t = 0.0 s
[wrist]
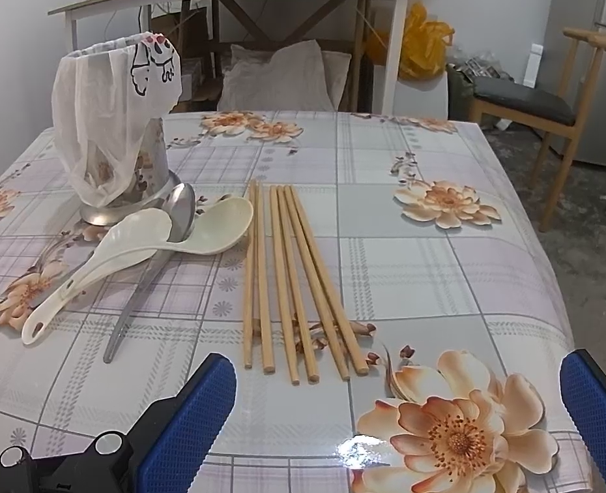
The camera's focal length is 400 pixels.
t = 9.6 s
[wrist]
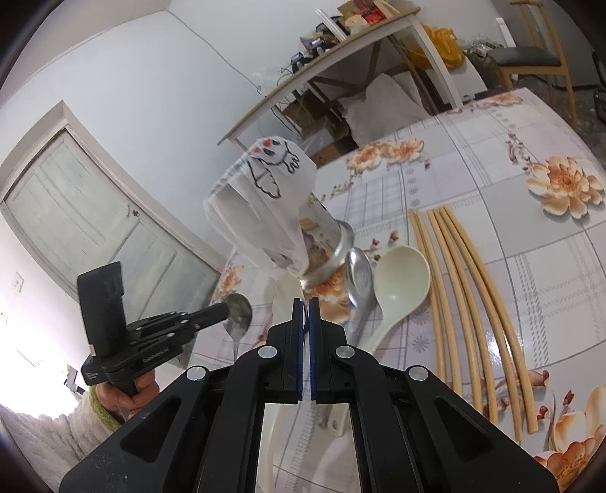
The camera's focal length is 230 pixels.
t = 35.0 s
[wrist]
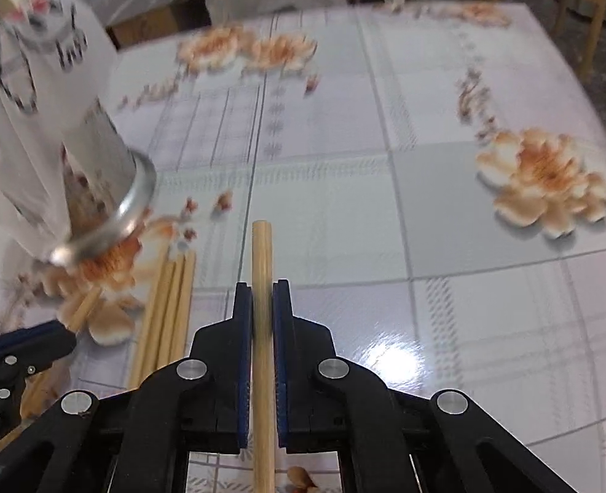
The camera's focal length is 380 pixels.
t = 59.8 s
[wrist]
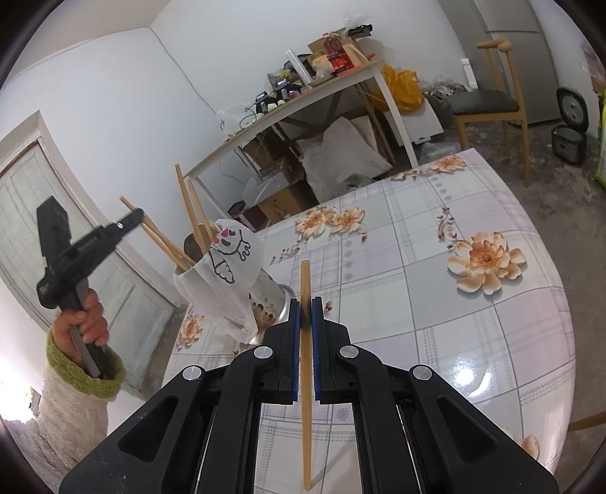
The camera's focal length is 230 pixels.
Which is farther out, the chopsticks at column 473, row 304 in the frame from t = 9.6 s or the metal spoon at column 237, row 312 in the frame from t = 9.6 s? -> metal spoon
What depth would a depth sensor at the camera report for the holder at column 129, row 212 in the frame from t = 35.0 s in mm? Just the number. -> 247
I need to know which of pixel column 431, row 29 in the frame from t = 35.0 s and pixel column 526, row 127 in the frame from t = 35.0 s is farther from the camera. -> pixel column 431, row 29 in the frame from t = 35.0 s
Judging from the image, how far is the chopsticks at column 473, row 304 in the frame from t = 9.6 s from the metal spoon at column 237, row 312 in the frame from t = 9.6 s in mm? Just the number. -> 224
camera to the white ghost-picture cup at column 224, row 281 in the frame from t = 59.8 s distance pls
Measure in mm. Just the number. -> 262
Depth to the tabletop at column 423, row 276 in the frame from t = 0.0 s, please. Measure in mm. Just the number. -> 298
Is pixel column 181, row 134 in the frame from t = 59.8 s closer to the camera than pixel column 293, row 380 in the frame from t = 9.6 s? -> no
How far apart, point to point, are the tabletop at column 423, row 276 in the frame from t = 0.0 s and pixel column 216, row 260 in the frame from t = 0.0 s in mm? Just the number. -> 165
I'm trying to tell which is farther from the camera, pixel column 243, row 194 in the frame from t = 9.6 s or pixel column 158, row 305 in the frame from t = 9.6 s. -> pixel column 158, row 305 in the frame from t = 9.6 s
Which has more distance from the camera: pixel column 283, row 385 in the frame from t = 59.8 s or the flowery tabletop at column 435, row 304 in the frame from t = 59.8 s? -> flowery tabletop at column 435, row 304 in the frame from t = 59.8 s
